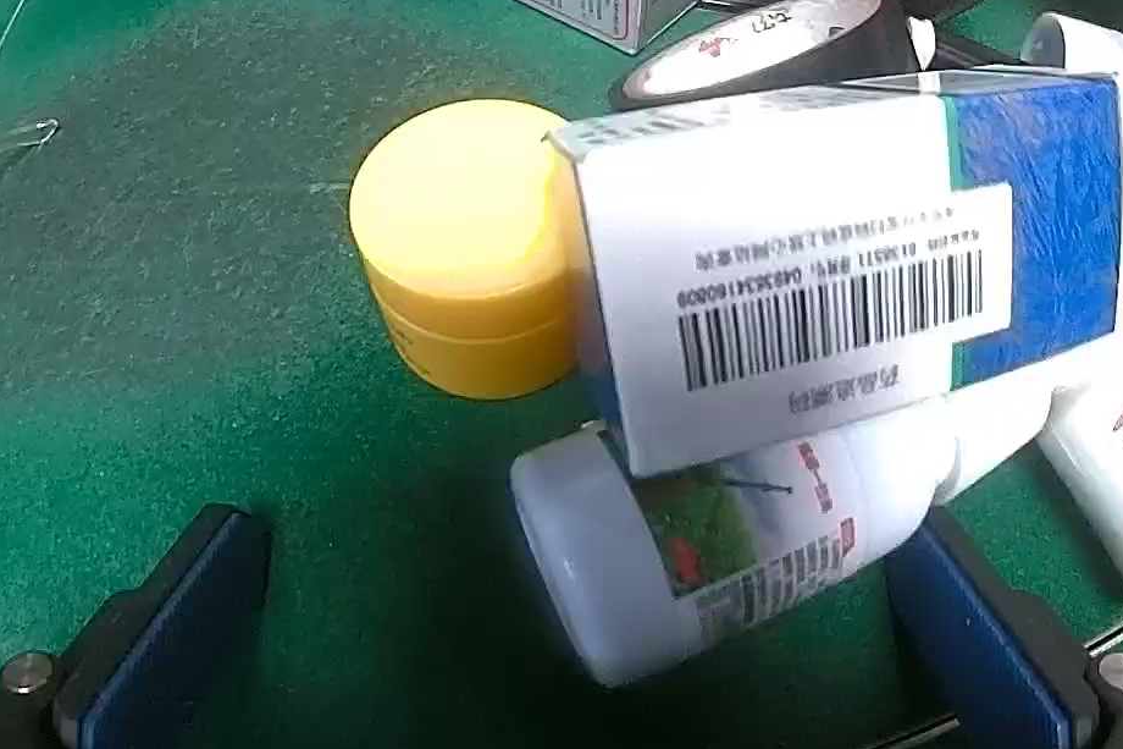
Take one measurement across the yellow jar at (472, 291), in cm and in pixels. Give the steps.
Actual span: about 5.0 cm
Edges: (446, 104), (488, 400)
Span in pixels = sqrt((488 - 446)^2 + (400 - 104)^2) = 299 px
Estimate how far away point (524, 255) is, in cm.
10.5
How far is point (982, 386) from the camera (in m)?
0.090
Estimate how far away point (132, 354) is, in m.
0.132
